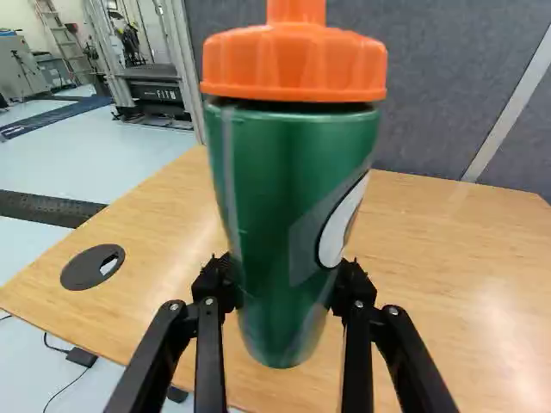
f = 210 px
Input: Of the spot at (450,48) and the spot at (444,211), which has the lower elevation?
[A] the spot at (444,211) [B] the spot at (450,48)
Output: [A] the spot at (444,211)
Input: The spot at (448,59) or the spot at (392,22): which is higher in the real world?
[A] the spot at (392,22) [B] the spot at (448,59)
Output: [A] the spot at (392,22)
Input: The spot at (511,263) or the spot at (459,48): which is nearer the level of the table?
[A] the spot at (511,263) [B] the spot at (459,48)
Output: [A] the spot at (511,263)
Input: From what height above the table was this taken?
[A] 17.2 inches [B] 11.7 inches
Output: [B] 11.7 inches
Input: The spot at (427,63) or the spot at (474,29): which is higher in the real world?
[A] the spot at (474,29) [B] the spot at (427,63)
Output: [A] the spot at (474,29)
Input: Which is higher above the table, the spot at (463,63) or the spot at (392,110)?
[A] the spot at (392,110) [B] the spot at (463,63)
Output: [B] the spot at (463,63)
